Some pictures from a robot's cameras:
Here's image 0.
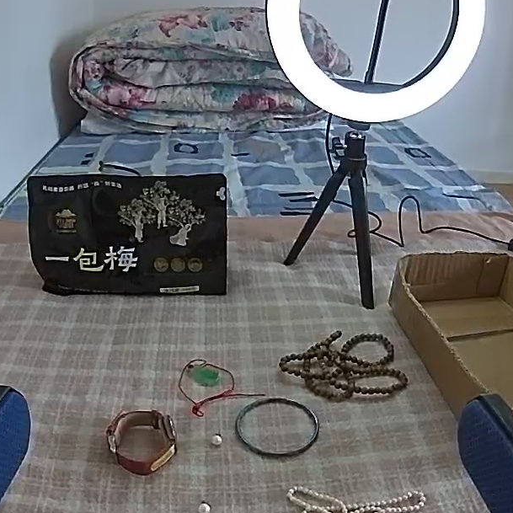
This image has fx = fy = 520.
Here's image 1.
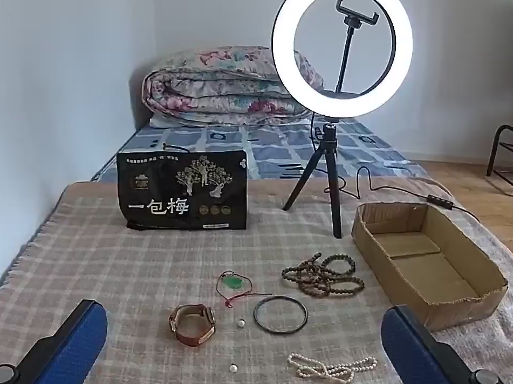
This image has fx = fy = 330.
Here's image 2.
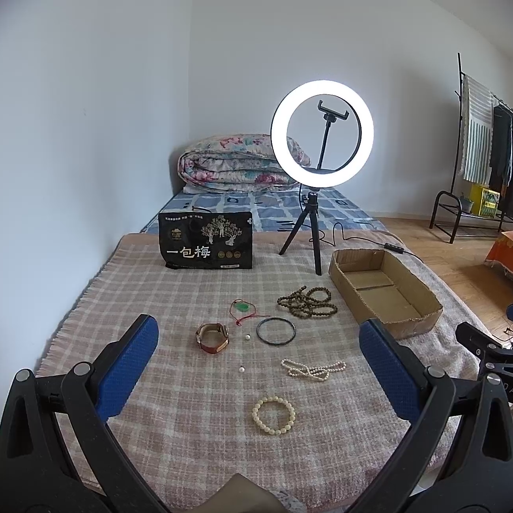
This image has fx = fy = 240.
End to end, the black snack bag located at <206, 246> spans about twenty-four centimetres.
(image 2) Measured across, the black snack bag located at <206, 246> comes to fourteen centimetres.
